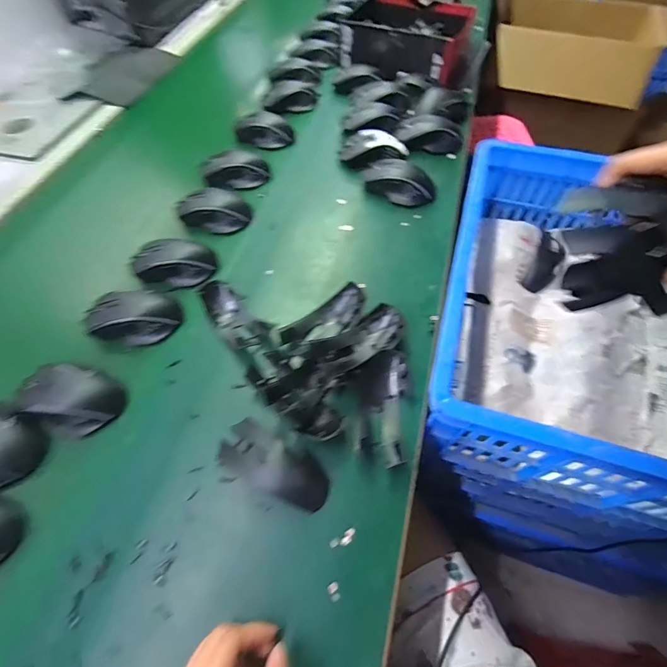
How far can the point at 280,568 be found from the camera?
0.325 m

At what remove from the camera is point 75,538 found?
0.344 m

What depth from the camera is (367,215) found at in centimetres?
56.0

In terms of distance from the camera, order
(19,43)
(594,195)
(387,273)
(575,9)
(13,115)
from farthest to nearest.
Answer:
1. (575,9)
2. (19,43)
3. (13,115)
4. (387,273)
5. (594,195)

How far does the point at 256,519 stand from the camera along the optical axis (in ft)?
1.124

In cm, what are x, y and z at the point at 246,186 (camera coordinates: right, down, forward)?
(-14.7, -24.7, 61.8)

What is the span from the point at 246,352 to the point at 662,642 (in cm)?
130.2

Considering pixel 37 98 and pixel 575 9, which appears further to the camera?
pixel 575 9

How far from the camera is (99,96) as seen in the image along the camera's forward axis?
0.747 meters

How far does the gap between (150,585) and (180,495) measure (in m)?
0.072

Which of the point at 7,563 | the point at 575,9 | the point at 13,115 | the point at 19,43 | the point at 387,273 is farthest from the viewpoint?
the point at 575,9

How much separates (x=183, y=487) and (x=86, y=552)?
3.81 inches

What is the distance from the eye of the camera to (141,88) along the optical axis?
0.802 meters

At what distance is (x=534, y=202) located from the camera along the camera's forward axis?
609 millimetres

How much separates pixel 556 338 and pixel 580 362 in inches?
1.73

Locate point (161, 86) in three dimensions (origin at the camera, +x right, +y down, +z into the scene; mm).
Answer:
(-384, -550, 818)

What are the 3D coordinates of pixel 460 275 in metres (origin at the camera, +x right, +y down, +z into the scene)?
(0.151, -0.069, 0.436)

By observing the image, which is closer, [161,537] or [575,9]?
[161,537]

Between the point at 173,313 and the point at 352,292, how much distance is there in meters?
0.228

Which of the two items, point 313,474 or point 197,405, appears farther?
point 197,405

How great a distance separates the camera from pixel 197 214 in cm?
55.1

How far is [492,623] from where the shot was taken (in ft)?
1.530

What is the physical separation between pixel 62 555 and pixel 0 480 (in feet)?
0.334
